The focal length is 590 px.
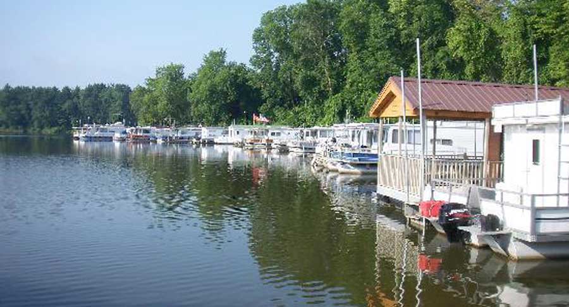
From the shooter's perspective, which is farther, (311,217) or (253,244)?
(311,217)

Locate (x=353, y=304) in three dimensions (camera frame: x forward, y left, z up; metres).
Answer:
(11.87, -1.39, -3.03)

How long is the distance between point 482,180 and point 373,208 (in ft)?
16.9

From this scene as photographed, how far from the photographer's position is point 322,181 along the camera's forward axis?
36.9 meters

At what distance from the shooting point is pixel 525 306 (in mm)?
11750

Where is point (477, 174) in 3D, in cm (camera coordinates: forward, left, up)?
(2172, -708, -78)

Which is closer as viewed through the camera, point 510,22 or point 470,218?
point 470,218

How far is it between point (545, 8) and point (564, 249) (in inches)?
1519

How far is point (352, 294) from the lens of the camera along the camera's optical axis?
1255 cm

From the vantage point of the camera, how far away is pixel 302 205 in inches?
1006

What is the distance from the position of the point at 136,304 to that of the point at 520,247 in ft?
31.5

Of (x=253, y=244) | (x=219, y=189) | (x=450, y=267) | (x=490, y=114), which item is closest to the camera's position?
(x=450, y=267)

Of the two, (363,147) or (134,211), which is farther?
(363,147)

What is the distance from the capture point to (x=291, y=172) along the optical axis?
43.9 metres

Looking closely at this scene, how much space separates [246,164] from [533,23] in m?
26.8

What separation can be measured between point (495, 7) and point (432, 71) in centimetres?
879

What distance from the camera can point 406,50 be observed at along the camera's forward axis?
71.1 m

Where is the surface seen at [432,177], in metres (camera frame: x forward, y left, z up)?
(20.41, -5.10, -0.84)

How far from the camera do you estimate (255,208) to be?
80.1ft

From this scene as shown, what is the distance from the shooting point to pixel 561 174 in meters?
16.1

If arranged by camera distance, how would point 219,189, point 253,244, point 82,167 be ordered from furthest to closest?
point 82,167 → point 219,189 → point 253,244

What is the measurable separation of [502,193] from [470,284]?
3453 millimetres

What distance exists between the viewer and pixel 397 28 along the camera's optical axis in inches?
2790
